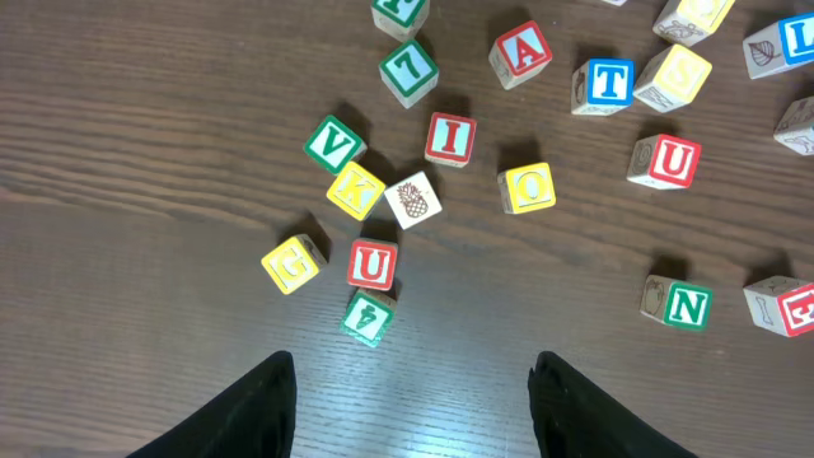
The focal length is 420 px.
The width of the pineapple-picture cube at (411, 196) is 1 inch.
Looking through the camera, the yellow-faced cube at (527, 183) is about 11 inches away.
